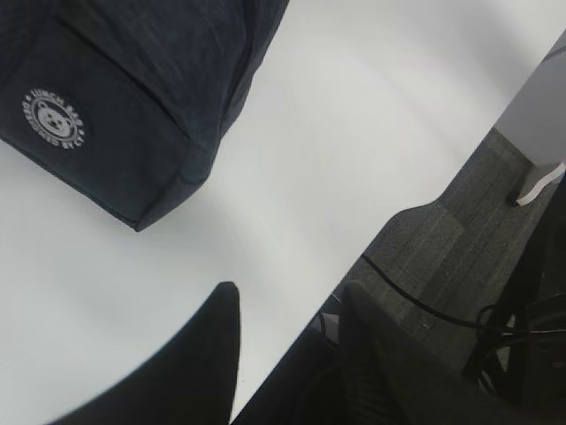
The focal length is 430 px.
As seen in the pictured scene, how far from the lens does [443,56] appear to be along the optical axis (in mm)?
448

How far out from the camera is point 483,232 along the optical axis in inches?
56.50

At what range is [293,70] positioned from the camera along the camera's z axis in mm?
384

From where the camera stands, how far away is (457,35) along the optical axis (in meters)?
0.459

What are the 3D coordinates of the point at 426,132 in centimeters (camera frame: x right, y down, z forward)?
(14.0, -6.4, 42.7)

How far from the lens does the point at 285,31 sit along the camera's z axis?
1.266 ft

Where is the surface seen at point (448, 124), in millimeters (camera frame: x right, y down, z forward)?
(166, -74, 439)

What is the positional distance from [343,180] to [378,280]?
951mm

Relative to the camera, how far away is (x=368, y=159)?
0.399 metres

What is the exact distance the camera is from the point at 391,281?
4.196ft

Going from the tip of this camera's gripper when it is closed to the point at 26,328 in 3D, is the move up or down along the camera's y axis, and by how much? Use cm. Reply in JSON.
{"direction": "down", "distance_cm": 5.0}

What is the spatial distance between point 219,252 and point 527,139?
4.716ft

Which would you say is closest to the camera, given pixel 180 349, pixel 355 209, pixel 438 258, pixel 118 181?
pixel 180 349

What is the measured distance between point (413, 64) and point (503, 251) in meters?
1.226

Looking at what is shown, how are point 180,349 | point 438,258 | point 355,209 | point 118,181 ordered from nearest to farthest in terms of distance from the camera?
1. point 180,349
2. point 118,181
3. point 355,209
4. point 438,258

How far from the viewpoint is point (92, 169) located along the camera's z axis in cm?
25.4

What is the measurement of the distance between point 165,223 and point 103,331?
85mm

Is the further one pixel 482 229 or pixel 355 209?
pixel 482 229

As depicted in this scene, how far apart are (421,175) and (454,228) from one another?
107.0 centimetres

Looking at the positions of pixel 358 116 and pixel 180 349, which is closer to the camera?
pixel 180 349

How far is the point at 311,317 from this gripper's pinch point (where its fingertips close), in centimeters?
24.7

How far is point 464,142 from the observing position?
0.443m

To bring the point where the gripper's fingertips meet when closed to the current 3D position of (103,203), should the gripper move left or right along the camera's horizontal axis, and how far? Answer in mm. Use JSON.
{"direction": "left", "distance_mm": 117}

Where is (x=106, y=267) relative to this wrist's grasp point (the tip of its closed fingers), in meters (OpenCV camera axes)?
(-0.128, 0.014, 0.190)

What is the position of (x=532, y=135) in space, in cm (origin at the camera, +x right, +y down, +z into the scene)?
(81.8, -20.7, 143.8)

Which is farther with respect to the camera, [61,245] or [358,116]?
[358,116]

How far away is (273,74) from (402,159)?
5.70 inches
